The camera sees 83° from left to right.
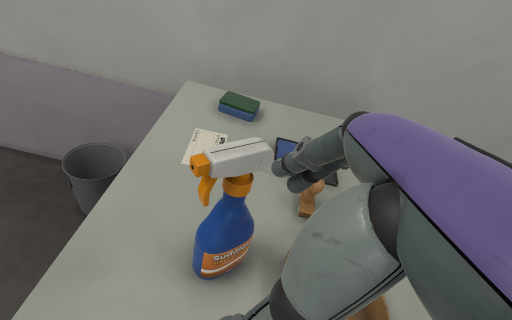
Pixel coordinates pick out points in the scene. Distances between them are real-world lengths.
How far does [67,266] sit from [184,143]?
12.26 inches

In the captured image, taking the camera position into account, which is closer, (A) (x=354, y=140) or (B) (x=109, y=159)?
(A) (x=354, y=140)

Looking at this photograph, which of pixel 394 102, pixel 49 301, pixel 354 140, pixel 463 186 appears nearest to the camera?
pixel 463 186

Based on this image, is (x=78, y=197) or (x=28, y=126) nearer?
(x=78, y=197)

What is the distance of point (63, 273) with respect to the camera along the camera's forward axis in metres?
0.375

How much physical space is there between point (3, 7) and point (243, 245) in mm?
1330

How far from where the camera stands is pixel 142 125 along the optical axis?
132.2 cm

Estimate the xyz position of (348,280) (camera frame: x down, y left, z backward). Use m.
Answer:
(0.033, -0.025, -0.079)

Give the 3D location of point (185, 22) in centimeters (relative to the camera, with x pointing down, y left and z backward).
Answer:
(-48.7, 25.0, -102.3)

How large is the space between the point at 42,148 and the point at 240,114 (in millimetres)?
1314

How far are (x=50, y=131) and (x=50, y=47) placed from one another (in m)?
0.451

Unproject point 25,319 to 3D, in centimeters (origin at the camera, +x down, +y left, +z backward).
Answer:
(18.3, 26.4, -33.0)

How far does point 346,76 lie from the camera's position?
1074 millimetres

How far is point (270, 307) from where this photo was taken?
100mm

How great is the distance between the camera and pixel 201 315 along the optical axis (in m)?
0.372

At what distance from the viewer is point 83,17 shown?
105.5 centimetres

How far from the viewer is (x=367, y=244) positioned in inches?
2.97

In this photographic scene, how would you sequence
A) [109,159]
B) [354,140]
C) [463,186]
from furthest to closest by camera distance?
[109,159]
[354,140]
[463,186]

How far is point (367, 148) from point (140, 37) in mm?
1176

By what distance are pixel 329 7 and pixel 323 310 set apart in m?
1.034

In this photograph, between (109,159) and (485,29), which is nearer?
(485,29)

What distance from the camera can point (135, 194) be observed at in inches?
19.42

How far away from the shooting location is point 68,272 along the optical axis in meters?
0.377
